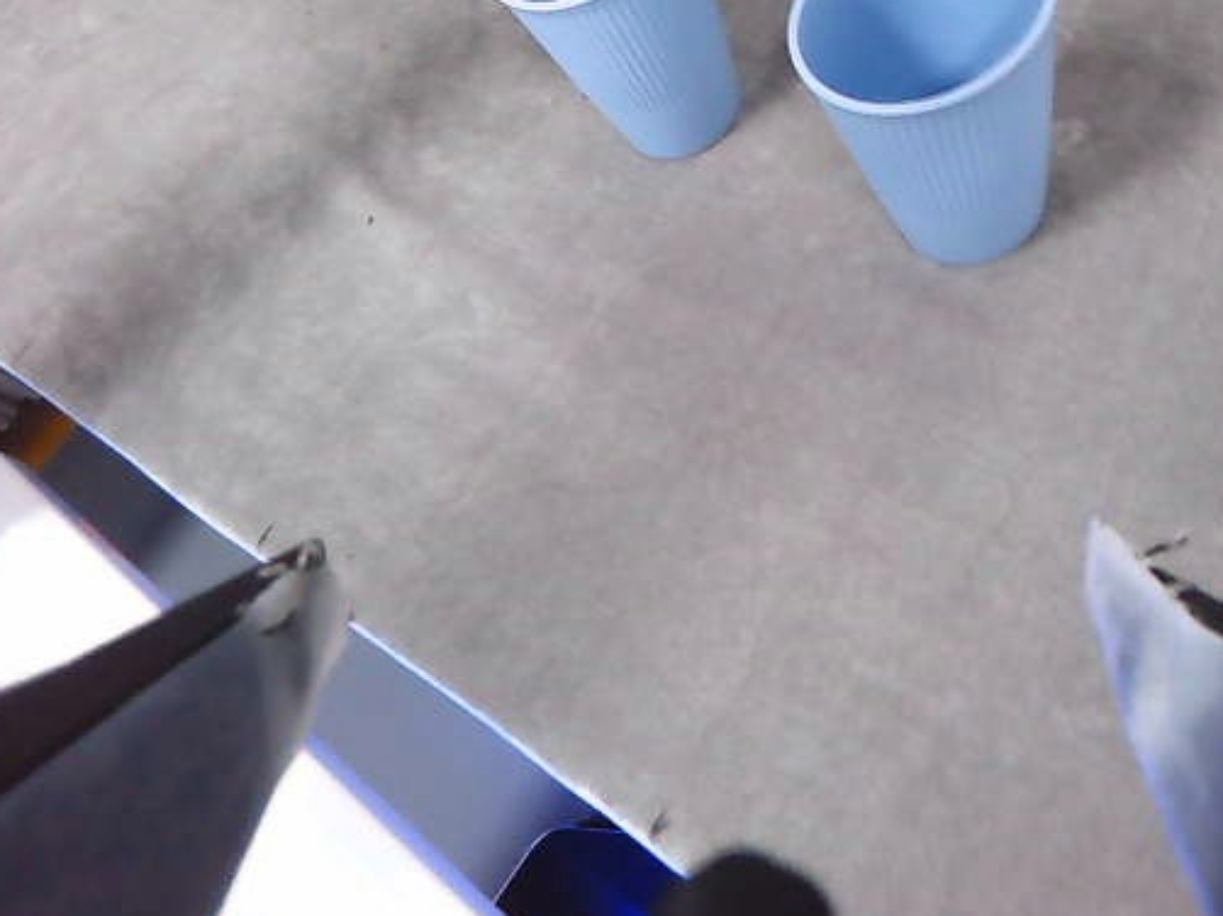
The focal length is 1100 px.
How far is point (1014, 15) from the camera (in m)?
0.357
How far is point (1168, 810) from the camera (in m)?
0.117
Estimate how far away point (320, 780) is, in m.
0.414
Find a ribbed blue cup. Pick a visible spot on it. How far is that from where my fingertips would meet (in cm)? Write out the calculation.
Where the fingertips would meet: pixel (724, 573), depth ≈ 13.4 cm
Ribbed blue cup: pixel (919, 25), depth ≈ 38.6 cm
Forward = object depth − fingertip depth = 38.6 − 13.4 = 25.2 cm
Right of the fingertips ≈ 6.8 cm
Down from the fingertips ≈ -14.4 cm
Distance = √(forward² + right² + down²) = √(25.2² + 6.8² + (-14.4)²) = 29.8 cm
